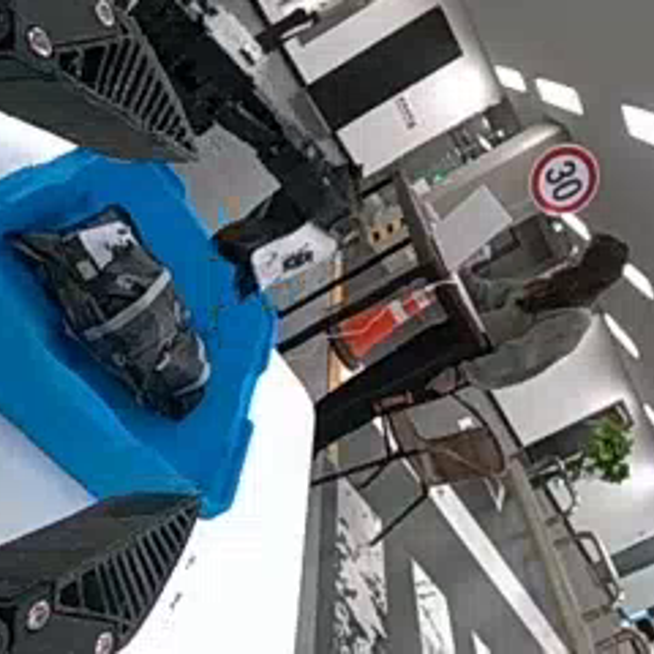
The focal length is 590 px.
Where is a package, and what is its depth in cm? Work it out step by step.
Position in the image: (107, 282)
Edge pixels: (72, 227), (187, 412)
Size in pixels = √((187 − 72)² + (412 − 227)²) = 218 px
Physical size ≈ 16.9 cm
Depth = focal length × physical size / size in pixels = 590 × 16.9 / 218 = 45.7 cm
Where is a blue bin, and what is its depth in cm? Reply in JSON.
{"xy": [123, 450], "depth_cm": 35.7}
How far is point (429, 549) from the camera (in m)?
3.488
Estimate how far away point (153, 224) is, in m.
0.592
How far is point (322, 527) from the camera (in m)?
2.391
